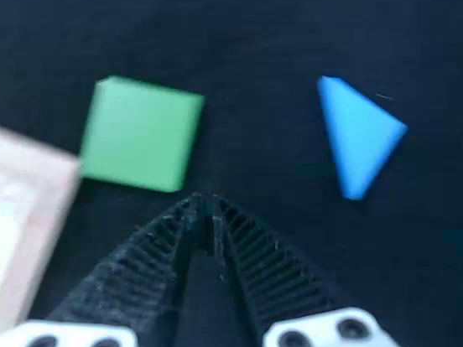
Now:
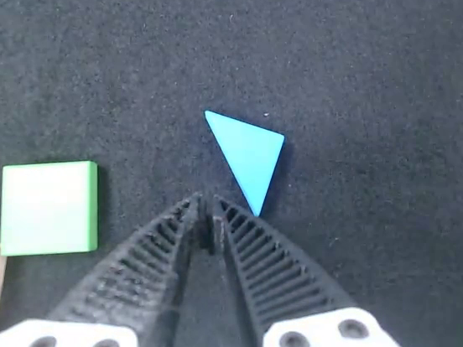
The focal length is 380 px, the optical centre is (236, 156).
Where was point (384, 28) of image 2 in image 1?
out of view
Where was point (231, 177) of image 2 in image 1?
[334, 152]
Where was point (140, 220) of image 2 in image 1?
[230, 172]
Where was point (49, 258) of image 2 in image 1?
[127, 187]
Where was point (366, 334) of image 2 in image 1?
on the gripper
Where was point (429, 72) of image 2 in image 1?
out of view
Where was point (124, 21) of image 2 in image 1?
out of view
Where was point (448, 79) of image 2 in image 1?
out of view
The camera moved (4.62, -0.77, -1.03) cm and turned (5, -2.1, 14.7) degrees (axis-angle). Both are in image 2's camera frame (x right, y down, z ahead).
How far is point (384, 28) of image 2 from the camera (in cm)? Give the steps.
In image 1: out of view, so can't triangulate
Depth by eye ≈ 16.8 cm
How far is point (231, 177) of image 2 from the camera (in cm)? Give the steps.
In image 1: (334, 152)
Lens distortion: small
Corrected for the turn = (334, 152) rotated by (-5, 2.1, -14.7) degrees = (349, 158)
Parallax in x = 349 - 231 = 118 px
Pixels from centre = 349 - 236 = 113 px
Depth = (focal length · move right - pixels from centre · move ahead) / parallax = (380 · 4.62 - 113 · (-1.03)) / 118 = (1755.6 - (-116.39)) / 118 = 1871.99 / 118 = 15.9 cm
